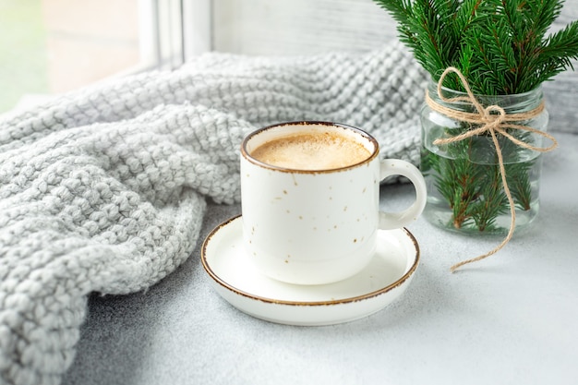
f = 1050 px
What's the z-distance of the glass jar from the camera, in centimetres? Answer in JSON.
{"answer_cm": 77.2}
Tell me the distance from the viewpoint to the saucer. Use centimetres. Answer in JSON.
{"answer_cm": 69.0}
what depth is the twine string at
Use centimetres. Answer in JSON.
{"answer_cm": 74.5}
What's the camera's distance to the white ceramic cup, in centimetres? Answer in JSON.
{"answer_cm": 66.5}
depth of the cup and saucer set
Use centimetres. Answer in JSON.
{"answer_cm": 67.0}
